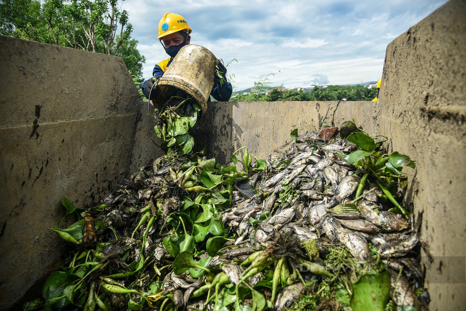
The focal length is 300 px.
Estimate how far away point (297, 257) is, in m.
1.166
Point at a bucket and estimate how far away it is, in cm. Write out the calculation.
Location: (188, 75)
Edge pixels: (161, 104), (211, 51)
Apparent span = √((211 - 161)² + (104 - 51)²) = 73 px
Actual span ≈ 45.5 cm
Distance = focal length · actual span / apparent span = 300 · 45.5 / 73 = 187.0 cm
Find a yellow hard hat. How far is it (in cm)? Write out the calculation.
Location: (172, 24)
Edge pixels: (158, 27), (187, 22)
Apparent span = √((187 - 158)² + (27 - 22)²) = 29 px
Actual span ≈ 22.3 cm
Distance = focal length · actual span / apparent span = 300 · 22.3 / 29 = 230.7 cm
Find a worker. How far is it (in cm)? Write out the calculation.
Location: (172, 46)
Edge pixels: (159, 22), (220, 100)
Apparent span = √((220 - 159)² + (100 - 22)²) = 99 px
Actual span ≈ 76.0 cm
Distance = focal length · actual span / apparent span = 300 · 76.0 / 99 = 230.3 cm
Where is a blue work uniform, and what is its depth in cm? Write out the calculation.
Location: (216, 89)
Edge pixels: (152, 70), (231, 94)
Apparent span = √((231 - 152)² + (94 - 70)²) = 83 px
Actual span ≈ 60.2 cm
Distance = focal length · actual span / apparent span = 300 · 60.2 / 83 = 217.6 cm
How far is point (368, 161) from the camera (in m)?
1.338
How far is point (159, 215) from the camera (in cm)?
158.5
